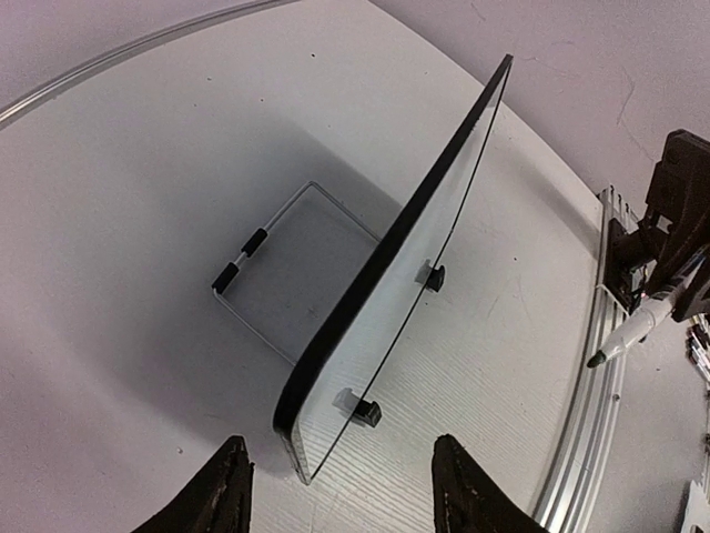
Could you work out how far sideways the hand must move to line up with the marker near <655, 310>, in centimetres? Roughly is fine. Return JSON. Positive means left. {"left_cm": -10}
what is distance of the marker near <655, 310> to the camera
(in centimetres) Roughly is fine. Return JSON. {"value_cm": 10}
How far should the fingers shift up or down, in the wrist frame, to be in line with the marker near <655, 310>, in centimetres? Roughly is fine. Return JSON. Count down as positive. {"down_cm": -3}
